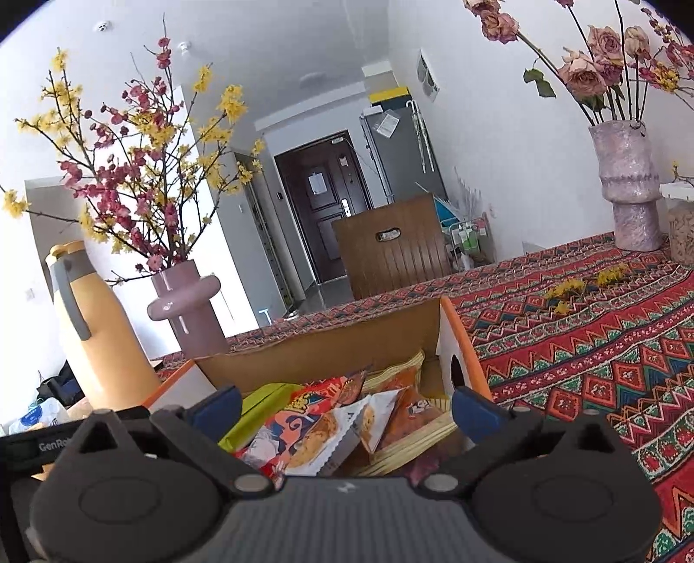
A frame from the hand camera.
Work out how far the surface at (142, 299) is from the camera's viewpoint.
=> Around 2.881 meters
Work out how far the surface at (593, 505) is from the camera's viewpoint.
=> Around 0.038 meters
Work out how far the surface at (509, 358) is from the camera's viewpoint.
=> Around 0.292 meters
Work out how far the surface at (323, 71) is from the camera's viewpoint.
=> Around 2.924 meters
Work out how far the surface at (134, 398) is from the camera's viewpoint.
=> Around 0.410 meters
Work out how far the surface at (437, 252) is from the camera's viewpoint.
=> Around 1.119 meters
